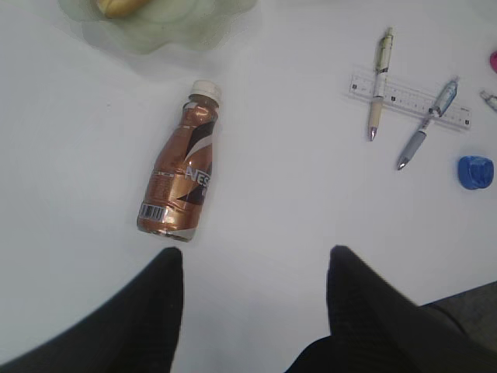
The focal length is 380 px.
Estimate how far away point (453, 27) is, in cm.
50.2
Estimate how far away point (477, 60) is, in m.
0.50
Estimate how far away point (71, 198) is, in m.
0.40
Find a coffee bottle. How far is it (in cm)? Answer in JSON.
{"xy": [182, 181], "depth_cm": 36.0}
